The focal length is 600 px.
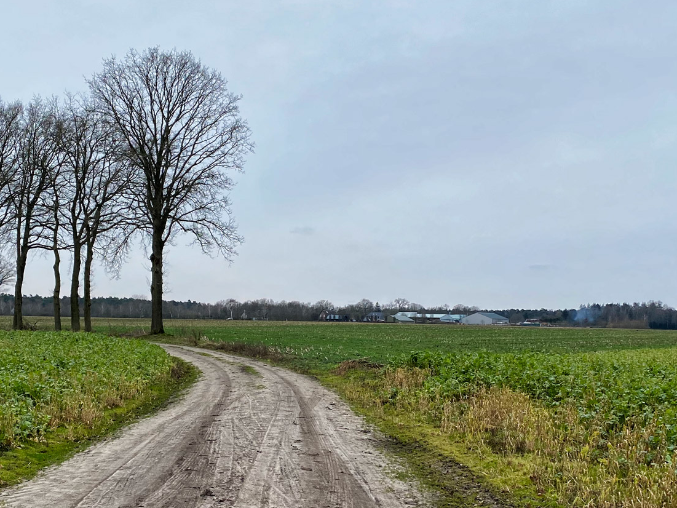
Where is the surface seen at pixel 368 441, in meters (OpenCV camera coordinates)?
(0.56, 3.76, 11.86)

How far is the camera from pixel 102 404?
13.6 meters

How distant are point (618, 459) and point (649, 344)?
201 feet

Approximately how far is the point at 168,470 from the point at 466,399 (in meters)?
9.17

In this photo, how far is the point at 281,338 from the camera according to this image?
162 feet

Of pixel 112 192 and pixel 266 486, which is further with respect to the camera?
pixel 112 192

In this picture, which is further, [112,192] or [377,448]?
[112,192]

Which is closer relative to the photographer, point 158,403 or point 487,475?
point 487,475

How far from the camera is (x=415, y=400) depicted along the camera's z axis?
52.6 feet

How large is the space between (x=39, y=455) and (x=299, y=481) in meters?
4.61

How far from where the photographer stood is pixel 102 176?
41984 mm

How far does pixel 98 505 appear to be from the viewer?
6.94m

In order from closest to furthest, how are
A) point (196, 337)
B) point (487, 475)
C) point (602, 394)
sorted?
point (487, 475) → point (602, 394) → point (196, 337)

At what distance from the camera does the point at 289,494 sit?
25.7 ft

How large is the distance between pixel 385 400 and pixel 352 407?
3.98 feet

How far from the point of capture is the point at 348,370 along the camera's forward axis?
2297 centimetres

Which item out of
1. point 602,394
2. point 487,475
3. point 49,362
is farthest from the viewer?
point 49,362

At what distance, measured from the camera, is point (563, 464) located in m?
10.0

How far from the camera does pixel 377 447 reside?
11451 mm

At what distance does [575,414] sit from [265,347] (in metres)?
21.7

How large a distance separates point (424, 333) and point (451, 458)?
65410mm

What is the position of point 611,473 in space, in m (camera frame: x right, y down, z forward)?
(4.08, 3.36, 9.43)

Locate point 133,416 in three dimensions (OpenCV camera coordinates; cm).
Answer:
(-488, 387, 1362)
